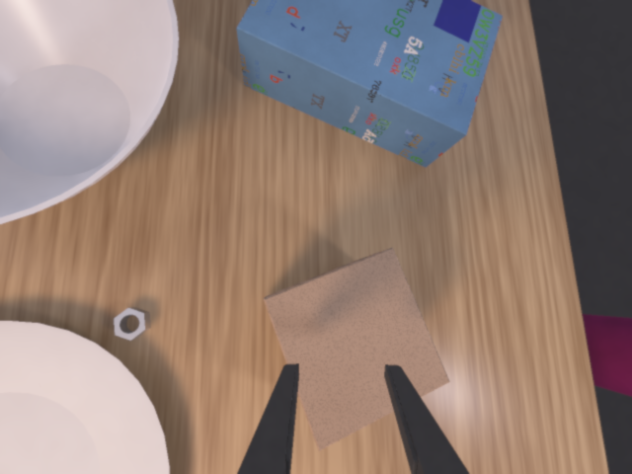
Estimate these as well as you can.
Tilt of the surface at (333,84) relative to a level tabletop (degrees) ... 90
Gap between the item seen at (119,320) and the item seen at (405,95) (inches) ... 7.9
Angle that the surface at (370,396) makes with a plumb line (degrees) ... 90
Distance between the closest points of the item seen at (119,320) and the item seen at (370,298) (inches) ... 3.3
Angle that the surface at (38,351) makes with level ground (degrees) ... 15
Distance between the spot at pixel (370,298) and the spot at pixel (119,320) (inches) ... 6.8
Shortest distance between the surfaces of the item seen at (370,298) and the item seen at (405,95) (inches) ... 4.2
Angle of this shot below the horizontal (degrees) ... 77
